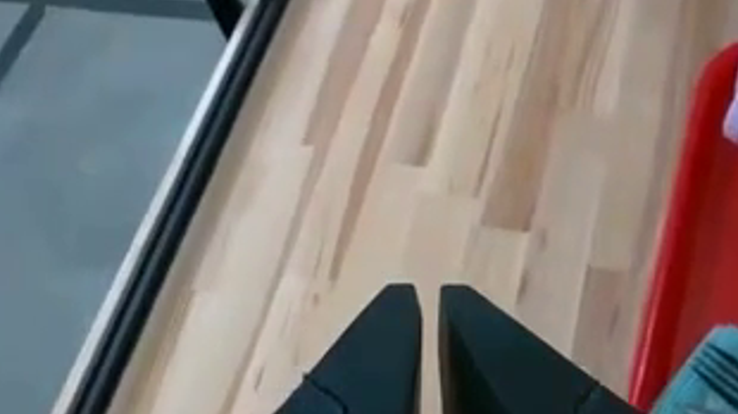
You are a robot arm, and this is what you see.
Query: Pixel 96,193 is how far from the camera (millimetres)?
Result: 1800 mm.
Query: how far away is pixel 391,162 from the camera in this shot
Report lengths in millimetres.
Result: 636 mm.
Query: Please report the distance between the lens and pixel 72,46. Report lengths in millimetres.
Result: 2074 mm.
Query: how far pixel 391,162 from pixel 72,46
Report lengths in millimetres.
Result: 1704 mm.
